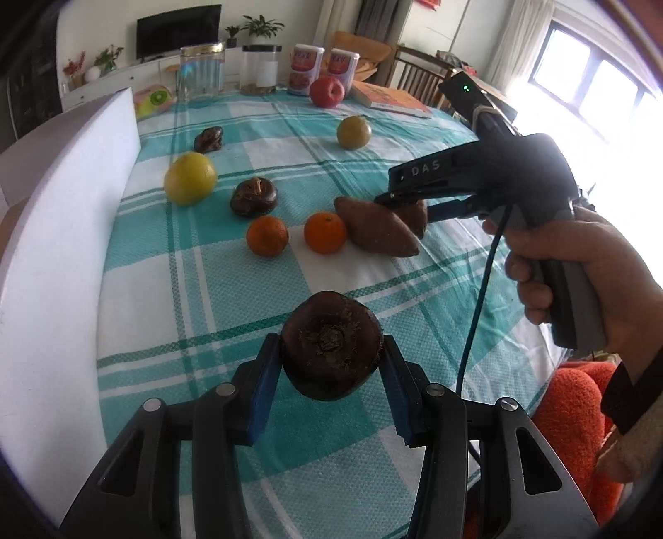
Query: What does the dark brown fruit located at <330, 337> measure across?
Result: 4.8 centimeters
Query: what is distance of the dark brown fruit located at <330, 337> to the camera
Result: 10.7 centimeters
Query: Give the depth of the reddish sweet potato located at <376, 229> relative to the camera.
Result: 20.3 centimeters
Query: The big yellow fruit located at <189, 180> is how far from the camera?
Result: 19.2 centimeters
